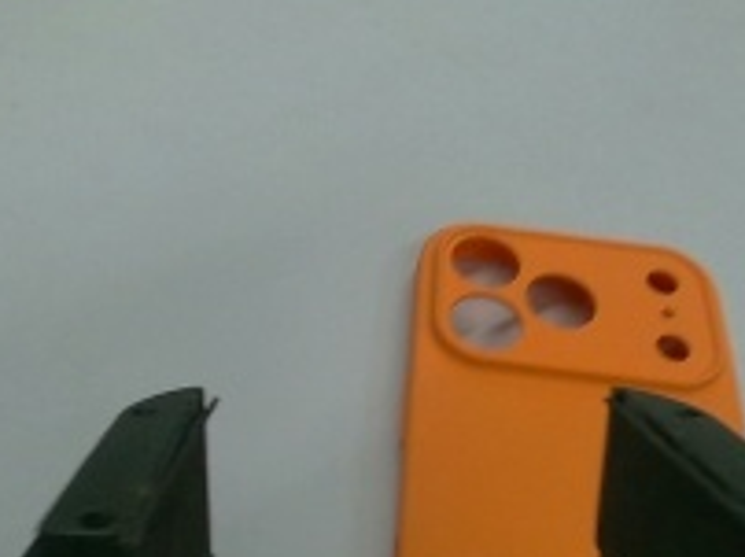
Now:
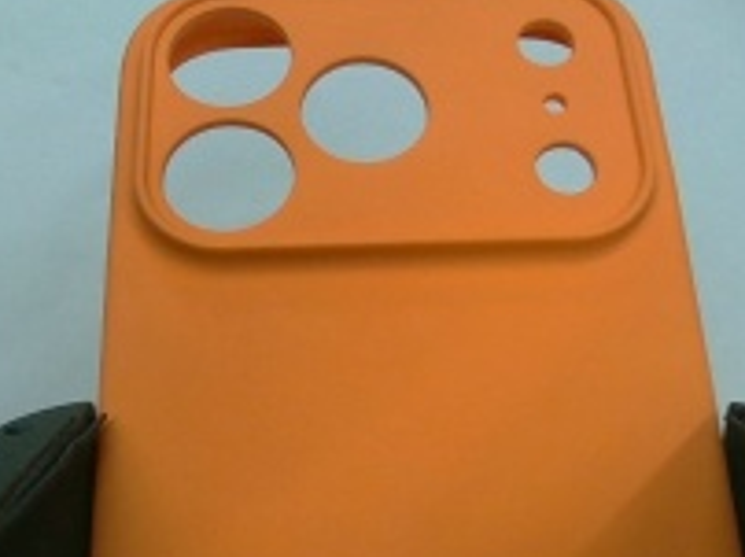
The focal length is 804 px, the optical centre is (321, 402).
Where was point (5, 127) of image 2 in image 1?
[366, 69]
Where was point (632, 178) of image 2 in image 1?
moved
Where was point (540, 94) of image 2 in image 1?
moved
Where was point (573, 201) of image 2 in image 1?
moved
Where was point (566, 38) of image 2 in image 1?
moved
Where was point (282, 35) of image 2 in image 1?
moved
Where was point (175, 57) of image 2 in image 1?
moved
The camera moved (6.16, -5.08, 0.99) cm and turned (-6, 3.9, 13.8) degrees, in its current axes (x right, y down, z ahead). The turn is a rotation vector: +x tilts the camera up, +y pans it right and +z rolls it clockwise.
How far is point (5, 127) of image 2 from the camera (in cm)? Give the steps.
In image 1: (366, 69)
Lens distortion: small
With the camera's turn undone = (366, 69) rotated by (6, -3.9, -13.8) degrees = (217, -29)
Parallax in x = 217 - 5 = 212 px
Pixels from centre = 217 - 321 = -104 px
Depth = (focal length × move right - pixels from centre × move ahead) / parallax = (804 × 6.16 - (-104) × 0.99) / 212 = (4952.64 - (-102.96)) / 212 = 5055.6 / 212 = 23.8 cm
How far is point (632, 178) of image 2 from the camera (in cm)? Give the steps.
In image 1: it moved, so can't triangulate
Depth ≈ 9.3 cm
